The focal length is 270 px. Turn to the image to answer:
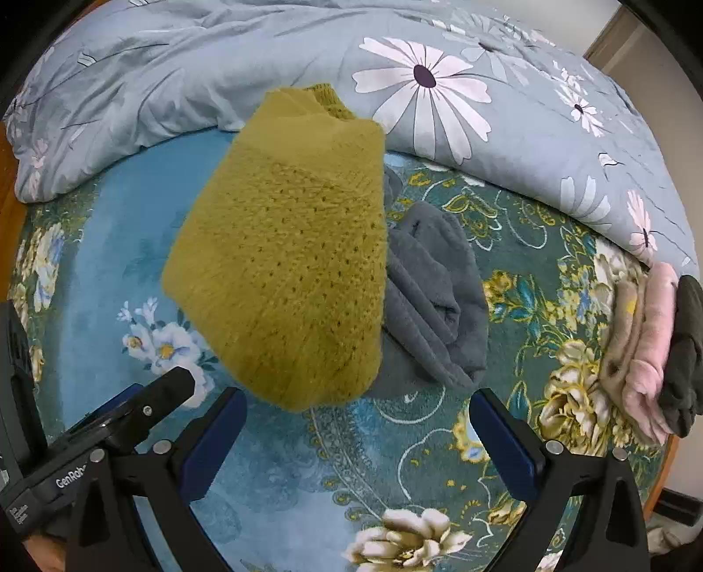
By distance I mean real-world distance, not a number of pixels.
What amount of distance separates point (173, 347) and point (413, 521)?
1.147ft

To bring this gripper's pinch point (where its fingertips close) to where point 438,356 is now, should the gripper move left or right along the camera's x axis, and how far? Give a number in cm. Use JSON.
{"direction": "right", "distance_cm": 6.2}

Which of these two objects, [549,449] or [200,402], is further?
[200,402]

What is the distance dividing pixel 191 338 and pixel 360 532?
30.2cm

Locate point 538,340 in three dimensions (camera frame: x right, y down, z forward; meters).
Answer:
(0.220, 0.039, 0.276)

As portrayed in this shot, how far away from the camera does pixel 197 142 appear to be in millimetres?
288

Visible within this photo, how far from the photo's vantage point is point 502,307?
280 mm

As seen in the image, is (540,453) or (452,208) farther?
(452,208)

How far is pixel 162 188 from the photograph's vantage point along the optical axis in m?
0.275

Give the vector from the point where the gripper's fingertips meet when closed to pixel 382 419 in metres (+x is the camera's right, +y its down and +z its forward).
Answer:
(0.024, 0.077, 0.133)

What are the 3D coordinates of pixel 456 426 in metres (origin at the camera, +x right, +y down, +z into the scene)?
(0.107, 0.128, 0.262)

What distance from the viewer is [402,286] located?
0.184m

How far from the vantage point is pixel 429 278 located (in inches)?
7.65

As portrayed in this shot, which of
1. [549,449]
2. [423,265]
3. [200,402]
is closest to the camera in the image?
[549,449]

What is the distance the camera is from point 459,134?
258 mm

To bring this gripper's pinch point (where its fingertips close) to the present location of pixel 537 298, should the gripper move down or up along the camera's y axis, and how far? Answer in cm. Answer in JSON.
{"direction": "up", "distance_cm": 4.9}

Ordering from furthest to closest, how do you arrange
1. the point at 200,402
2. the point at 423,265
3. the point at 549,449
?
the point at 200,402 → the point at 423,265 → the point at 549,449

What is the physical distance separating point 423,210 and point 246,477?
343mm

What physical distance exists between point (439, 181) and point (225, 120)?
1.015 ft

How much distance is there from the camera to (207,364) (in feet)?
0.863

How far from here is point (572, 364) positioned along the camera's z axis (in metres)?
0.273

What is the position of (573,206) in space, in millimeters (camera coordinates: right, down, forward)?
(298, -141, 266)

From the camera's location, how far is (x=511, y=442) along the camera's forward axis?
7.3 cm

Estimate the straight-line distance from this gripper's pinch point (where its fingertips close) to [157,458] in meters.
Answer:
0.097

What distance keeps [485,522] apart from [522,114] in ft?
1.757

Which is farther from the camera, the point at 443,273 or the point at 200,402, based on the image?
the point at 200,402

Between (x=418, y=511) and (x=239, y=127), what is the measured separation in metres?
0.545
